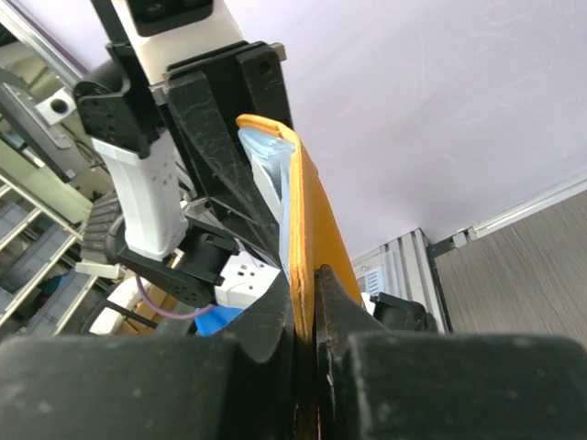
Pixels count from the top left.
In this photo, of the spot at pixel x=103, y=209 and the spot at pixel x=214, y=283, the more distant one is the spot at pixel x=103, y=209.
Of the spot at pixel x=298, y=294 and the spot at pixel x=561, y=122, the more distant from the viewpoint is the spot at pixel x=561, y=122.
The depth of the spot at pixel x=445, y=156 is 68 centimetres.
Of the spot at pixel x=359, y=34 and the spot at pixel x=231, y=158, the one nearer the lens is the spot at pixel x=231, y=158.
